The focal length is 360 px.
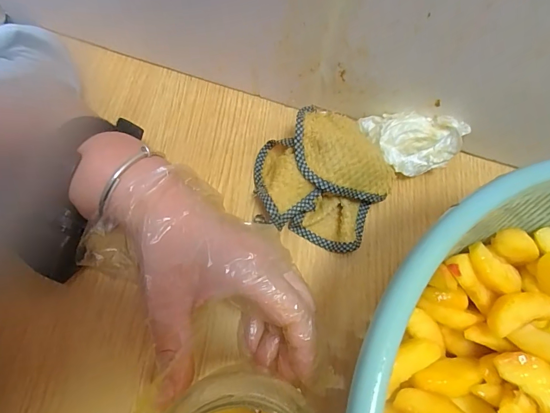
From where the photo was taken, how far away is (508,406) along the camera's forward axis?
7.80 inches

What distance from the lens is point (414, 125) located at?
0.949ft

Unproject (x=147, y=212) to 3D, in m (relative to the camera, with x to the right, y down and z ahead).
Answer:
(-0.076, 0.004, 0.217)

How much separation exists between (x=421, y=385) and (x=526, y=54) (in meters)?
0.219

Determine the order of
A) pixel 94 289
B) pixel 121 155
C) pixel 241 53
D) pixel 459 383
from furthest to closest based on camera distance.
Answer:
pixel 241 53 > pixel 94 289 > pixel 121 155 > pixel 459 383

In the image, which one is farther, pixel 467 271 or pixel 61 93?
pixel 61 93

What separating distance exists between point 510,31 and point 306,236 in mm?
190

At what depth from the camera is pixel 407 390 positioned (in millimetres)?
213

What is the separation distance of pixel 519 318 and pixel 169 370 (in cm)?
20.3

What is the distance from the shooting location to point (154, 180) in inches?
9.00

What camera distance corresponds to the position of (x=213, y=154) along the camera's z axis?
1.029 ft

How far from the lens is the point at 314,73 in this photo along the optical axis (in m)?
0.292

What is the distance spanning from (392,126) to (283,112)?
0.315 ft

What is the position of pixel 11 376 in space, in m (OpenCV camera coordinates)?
(-0.179, 0.115, 0.246)

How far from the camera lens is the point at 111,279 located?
0.269 meters

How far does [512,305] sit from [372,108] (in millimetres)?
181

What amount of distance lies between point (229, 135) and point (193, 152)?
36mm

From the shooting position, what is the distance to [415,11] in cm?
22.5

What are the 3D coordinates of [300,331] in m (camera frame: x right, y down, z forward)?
(0.014, 0.070, 0.203)

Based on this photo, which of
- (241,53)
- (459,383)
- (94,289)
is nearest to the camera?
(459,383)

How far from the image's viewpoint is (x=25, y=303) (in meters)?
0.260

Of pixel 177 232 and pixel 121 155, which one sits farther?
pixel 121 155

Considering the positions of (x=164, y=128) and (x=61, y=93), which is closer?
(x=61, y=93)
